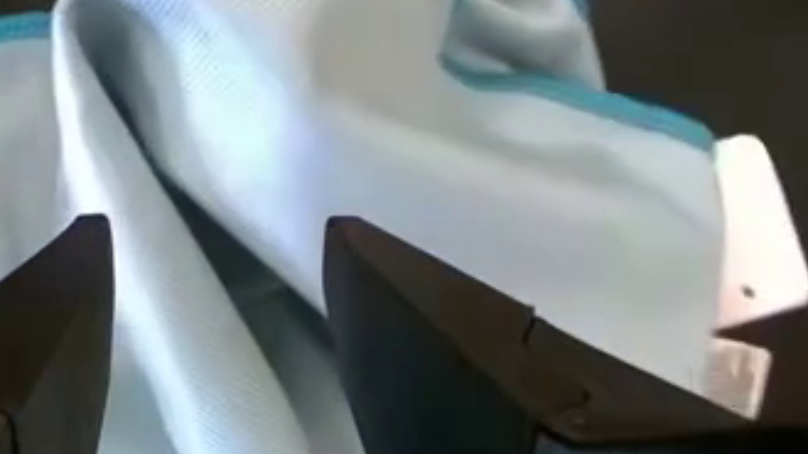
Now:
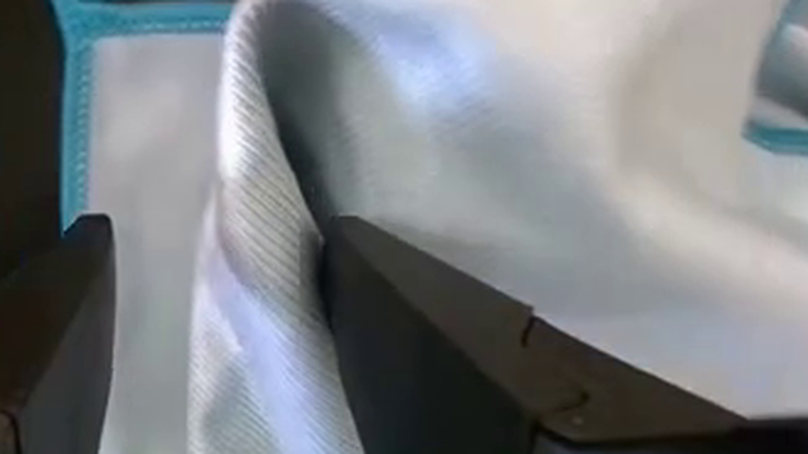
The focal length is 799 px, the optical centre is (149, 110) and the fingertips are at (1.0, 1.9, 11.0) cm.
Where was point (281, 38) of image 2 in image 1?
[92, 23]
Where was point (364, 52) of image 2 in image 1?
[155, 31]
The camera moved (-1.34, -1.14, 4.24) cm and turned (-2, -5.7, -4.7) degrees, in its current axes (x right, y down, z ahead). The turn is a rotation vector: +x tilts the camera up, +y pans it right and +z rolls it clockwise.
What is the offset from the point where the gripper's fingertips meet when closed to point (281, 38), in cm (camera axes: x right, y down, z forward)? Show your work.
Same point in image 1: (92, 23)
Lens distortion: small
Corrected for the turn = (92, 23) rotated by (2, 5.7, 4.7) degrees = (180, -6)
Parallax in x = 180 − 281 = -101 px
Pixels from centre = 180 − 149 = 31 px
Depth = (focal length × move right − pixels from centre × move ahead) ÷ parallax = (799 × (-1.34) − 31 × 4.24) ÷ (-101) = (-1070.66 − 131.44) ÷ (-101) = -1202.1 ÷ (-101) = 11.9 cm
Right of the camera = (x − centre x) × depth ÷ focal length = (281 − 149) × 11.9 ÷ 799 = 2.0 cm
Down from the camera = (y − centre y) × depth ÷ focal length = (38 − 110) × 11.9 ÷ 799 = -1.1 cm
Offset = (right, down, depth) − fingertips = (2.0, -1.1, 11.9) − (1.0, 1.9, 11.0) = (1.0, -3.0, 0.9) cm
Between the fingers? no
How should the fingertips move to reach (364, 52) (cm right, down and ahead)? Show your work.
Same point in image 1: (155, 31)
Lens distortion: small
Corrected for the turn = (155, 31) rotated by (2, 5.7, 4.7) degrees = (243, 6)
Parallax in x = 243 − 364 = -121 px
Pixels from centre = 243 − 149 = 94 px
Depth = (focal length × move right − pixels from centre × move ahead) ÷ parallax = (799 × (-1.34) − 94 × 4.24) ÷ (-121) = (-1070.66 − 398.56) ÷ (-121) = -1469.22 ÷ (-121) = 12.1 cm
Right of the camera = (x − centre x) × depth ÷ focal length = (364 − 149) × 12.1 ÷ 799 = 3.3 cm
Down from the camera = (y − centre y) × depth ÷ focal length = (52 − 110) × 12.1 ÷ 799 = -0.9 cm
Offset = (right, down, depth) − fingertips = (3.3, -0.9, 12.1) − (1.0, 1.9, 11.0) = (2.3, -2.8, 1.1) cm
Between the fingers? no
